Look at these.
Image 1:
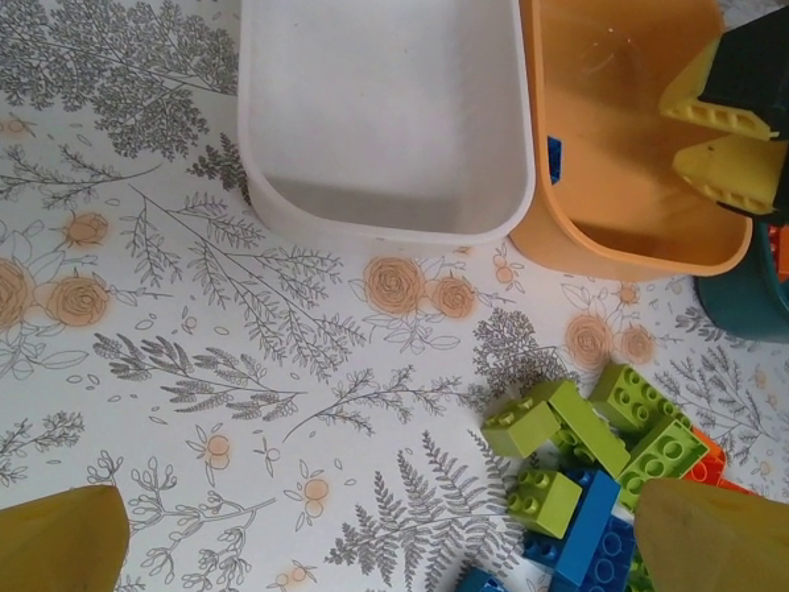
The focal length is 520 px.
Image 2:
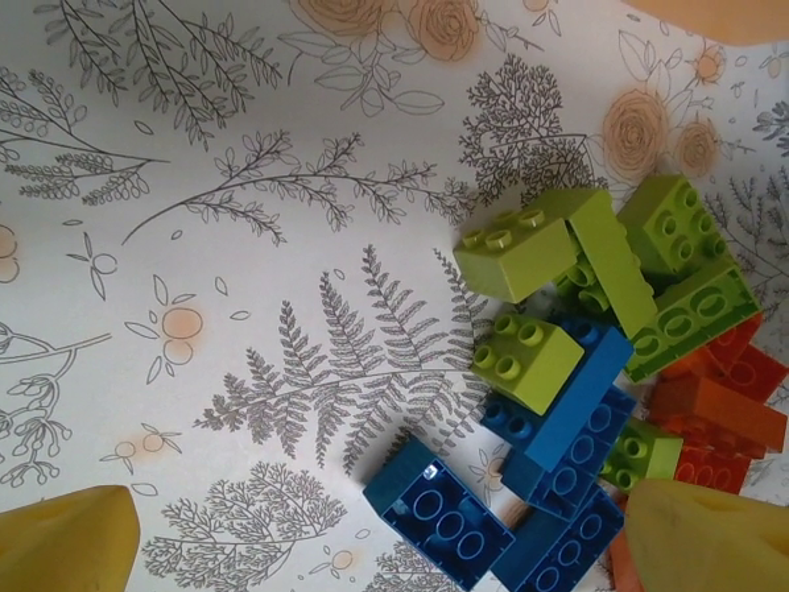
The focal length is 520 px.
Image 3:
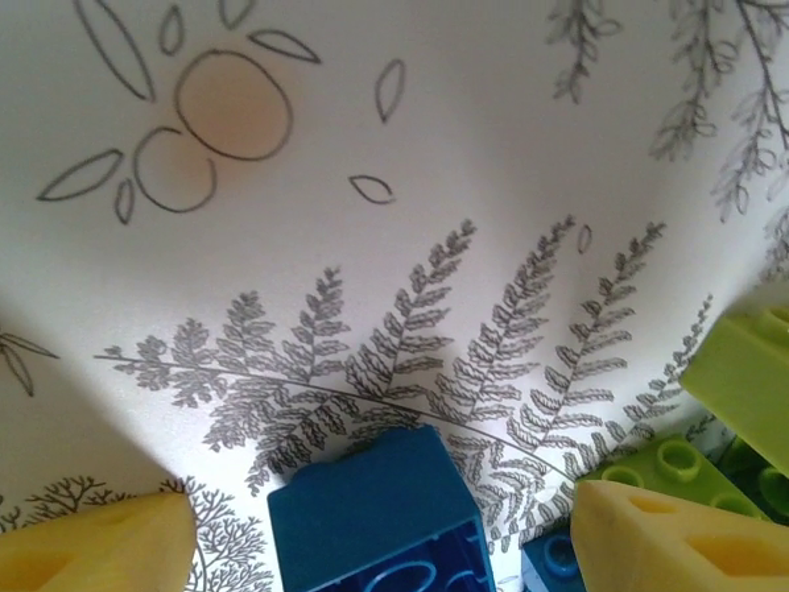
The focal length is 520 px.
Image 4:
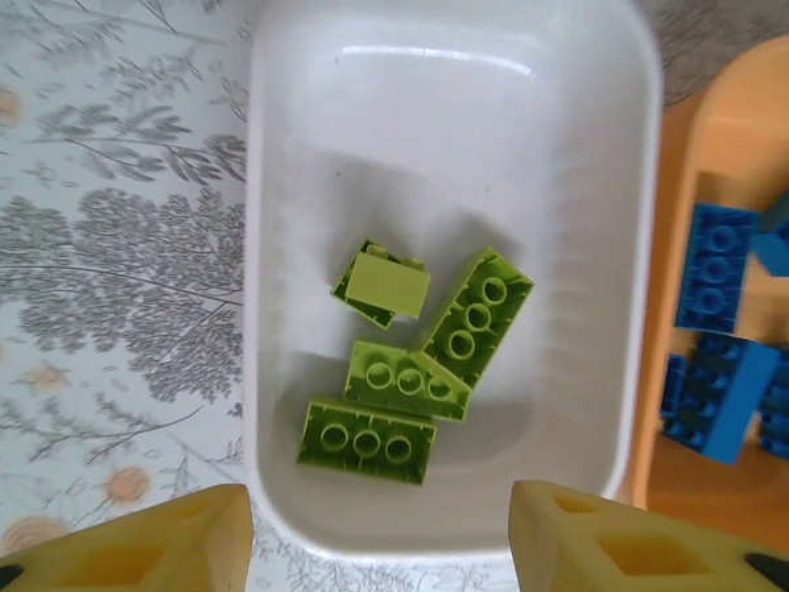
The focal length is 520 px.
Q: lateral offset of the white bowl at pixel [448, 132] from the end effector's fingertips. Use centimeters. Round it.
4 cm right
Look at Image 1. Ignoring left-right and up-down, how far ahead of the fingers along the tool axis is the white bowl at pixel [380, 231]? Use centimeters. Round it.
Roughly 18 cm
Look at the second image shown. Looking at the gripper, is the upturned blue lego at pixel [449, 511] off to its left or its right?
Right
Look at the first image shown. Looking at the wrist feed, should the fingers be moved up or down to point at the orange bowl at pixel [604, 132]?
Up
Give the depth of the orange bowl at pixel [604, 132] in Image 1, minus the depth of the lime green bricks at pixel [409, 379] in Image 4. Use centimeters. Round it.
14 cm
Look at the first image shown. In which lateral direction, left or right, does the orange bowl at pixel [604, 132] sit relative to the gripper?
Right
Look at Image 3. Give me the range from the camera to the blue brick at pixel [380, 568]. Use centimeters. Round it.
Roughly 8 cm
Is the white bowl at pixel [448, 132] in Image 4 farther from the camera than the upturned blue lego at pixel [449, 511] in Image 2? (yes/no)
Yes
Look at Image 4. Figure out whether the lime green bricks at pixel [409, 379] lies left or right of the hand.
Right
